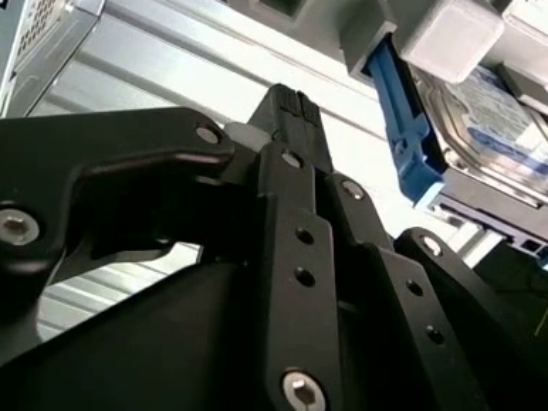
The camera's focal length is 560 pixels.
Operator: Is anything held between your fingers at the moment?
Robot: Nothing that I can see.
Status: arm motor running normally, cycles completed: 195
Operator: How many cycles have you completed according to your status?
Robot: 195 cycles.
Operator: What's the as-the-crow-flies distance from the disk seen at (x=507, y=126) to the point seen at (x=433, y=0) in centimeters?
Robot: About 11.1 centimeters
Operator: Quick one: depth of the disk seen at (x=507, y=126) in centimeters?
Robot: About 27.8 centimeters
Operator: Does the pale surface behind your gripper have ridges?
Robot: Yes, it has ridges.
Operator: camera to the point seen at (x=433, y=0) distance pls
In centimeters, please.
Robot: About 19.0 centimeters
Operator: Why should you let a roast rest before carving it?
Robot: Resting helps the meat keep more of its juices when it is cut.
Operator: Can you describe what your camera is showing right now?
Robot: My black gripper fills much of the view, reaching over a shiny, ridged silver surface. On the right is what looks like a hard drive with a blue plastic part beside it. Some grey and white parts are along the top edge.
